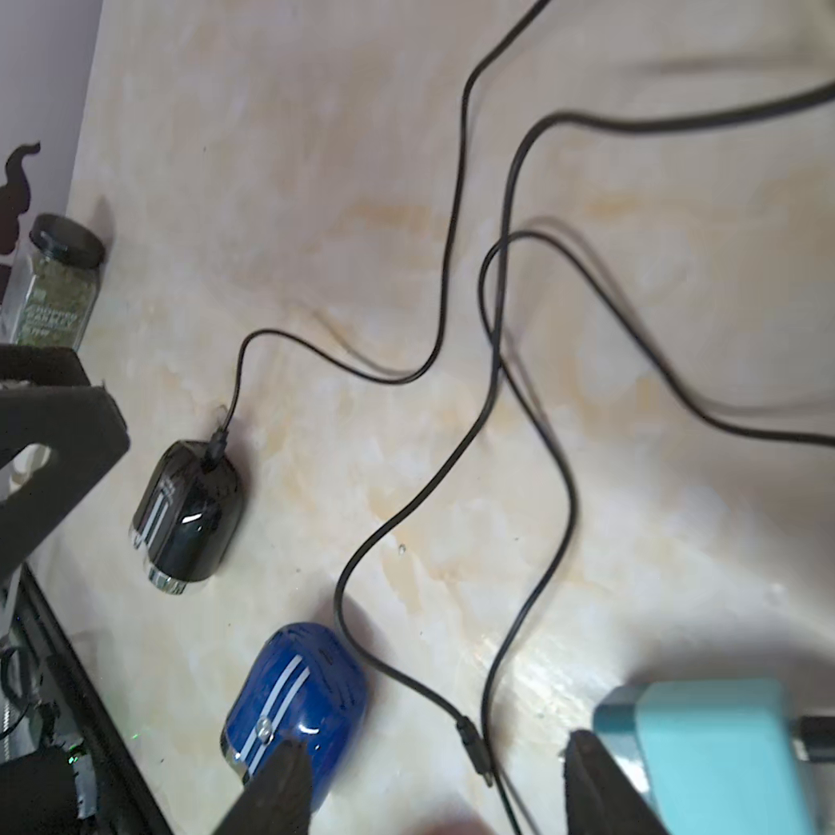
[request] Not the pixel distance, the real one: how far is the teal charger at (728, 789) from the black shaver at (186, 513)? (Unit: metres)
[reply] about 0.242 m
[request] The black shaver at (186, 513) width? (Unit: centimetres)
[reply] about 5.0 cm
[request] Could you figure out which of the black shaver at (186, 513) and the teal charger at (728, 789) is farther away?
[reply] the black shaver
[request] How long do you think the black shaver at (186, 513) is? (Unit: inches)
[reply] about 3.3 in
